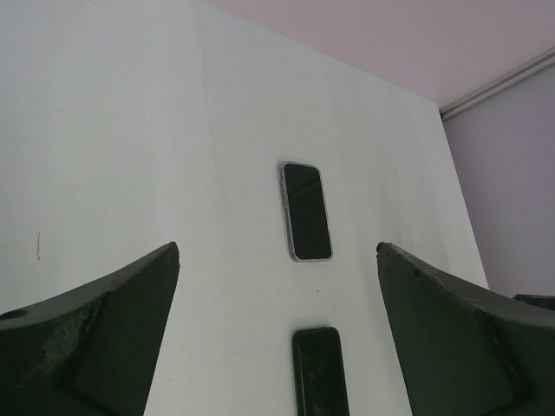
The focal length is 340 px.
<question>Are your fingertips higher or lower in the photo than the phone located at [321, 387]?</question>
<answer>The fingertips are higher in the photo.</answer>
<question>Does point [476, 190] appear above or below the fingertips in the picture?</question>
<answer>Point [476, 190] appears above the fingertips in the picture.</answer>
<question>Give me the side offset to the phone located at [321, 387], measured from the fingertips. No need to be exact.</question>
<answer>For the phone located at [321, 387]: 5 centimetres right.</answer>
